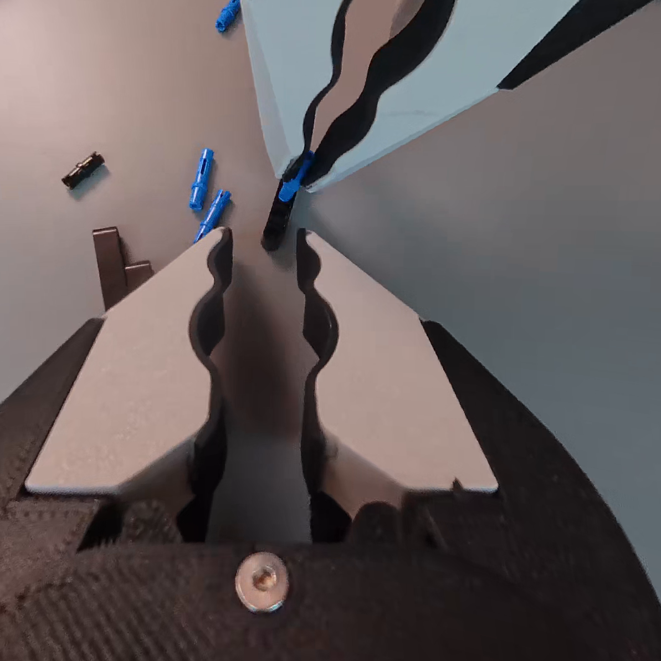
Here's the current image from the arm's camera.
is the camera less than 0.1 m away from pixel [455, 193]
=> No.
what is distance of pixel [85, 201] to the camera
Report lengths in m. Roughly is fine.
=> 0.14
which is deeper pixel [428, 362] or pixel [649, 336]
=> pixel [649, 336]
